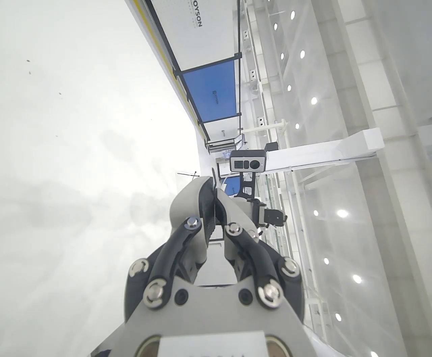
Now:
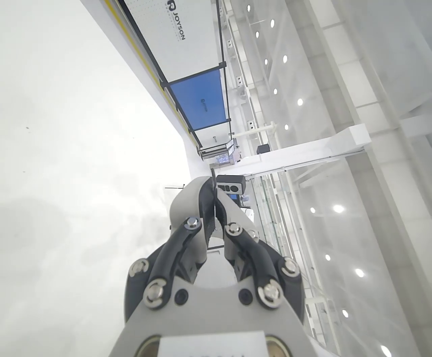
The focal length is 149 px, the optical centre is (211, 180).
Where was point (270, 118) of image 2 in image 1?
[281, 116]
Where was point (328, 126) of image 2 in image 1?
[340, 128]
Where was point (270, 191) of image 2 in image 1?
[274, 190]
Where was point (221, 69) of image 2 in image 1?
[236, 60]
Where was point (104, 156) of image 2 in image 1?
[122, 134]
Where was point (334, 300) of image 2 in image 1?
[328, 302]
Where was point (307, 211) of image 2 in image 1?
[310, 213]
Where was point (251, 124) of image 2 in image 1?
[261, 121]
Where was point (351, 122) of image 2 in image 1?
[366, 126]
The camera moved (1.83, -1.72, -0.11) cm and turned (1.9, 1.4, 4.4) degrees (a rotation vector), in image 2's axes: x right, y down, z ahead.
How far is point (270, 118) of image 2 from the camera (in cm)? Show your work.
Same point in image 1: (281, 116)
Lens distortion: small
Corrected for the turn = (281, 116) rotated by (-1.9, -1.4, -4.4) degrees = (271, 118)
Parallax in x = 271 − 270 = 1 px, too small to triangulate
Estimated depth ≈ 451.5 cm
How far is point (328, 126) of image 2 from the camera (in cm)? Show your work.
Same point in image 1: (340, 128)
Lens distortion: small
Corrected for the turn = (340, 128) rotated by (-1.9, -1.4, -4.4) degrees = (328, 125)
Parallax in y = 125 − 126 = -1 px, too small to triangulate
Estimated depth ≈ 297.6 cm
